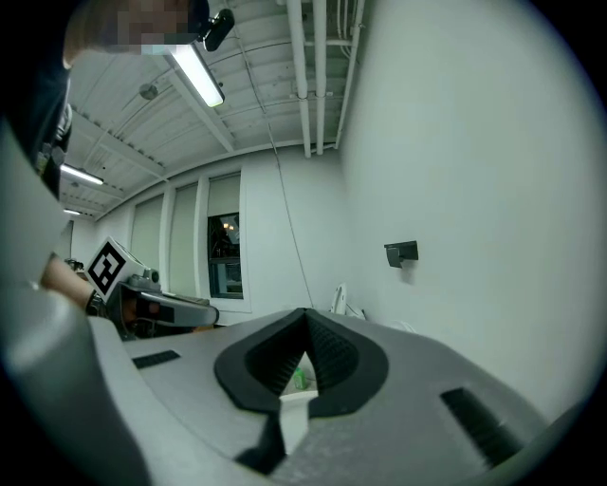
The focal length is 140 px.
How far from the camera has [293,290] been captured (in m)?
1.81

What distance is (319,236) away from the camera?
6.128 feet

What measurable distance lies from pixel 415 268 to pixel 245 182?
2.31 meters

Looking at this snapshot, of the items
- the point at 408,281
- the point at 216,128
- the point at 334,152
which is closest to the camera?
the point at 408,281

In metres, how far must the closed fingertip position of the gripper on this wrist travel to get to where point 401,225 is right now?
0.89

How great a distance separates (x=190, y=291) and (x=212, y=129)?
8.524 ft

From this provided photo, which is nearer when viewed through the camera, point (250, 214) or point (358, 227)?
point (358, 227)

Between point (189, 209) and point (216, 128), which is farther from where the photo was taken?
point (189, 209)

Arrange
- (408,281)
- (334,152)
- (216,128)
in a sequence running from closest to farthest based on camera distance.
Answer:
(408,281)
(216,128)
(334,152)

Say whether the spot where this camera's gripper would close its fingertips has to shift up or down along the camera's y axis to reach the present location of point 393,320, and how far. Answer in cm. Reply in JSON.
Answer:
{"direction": "down", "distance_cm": 54.1}

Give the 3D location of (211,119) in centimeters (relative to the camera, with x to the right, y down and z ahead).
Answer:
(-114.9, -149.4, 128.8)

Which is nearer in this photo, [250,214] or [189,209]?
[250,214]

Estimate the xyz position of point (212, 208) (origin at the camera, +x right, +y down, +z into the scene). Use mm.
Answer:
(-1605, -535, 2250)

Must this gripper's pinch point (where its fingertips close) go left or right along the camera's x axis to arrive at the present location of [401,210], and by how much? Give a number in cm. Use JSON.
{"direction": "right", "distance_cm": 57.8}

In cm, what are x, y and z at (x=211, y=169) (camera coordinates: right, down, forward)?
(-165.9, -123.6, 214.7)

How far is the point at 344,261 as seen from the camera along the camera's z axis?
1799 millimetres

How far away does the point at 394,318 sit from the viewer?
2.775 feet

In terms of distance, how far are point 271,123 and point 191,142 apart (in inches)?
53.19

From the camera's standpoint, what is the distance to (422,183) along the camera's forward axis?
1.739 feet

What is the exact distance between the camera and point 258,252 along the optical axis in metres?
1.91

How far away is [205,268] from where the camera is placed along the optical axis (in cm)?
209.7

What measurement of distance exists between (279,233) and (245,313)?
4.086 feet

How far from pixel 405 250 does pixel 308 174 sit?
1.72 m

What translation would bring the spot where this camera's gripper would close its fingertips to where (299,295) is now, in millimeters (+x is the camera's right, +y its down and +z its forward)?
(-56, 695, 1696)

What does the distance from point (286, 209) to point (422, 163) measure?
5.398ft

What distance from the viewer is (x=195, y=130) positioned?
1491 mm

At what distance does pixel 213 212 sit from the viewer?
224.1 centimetres
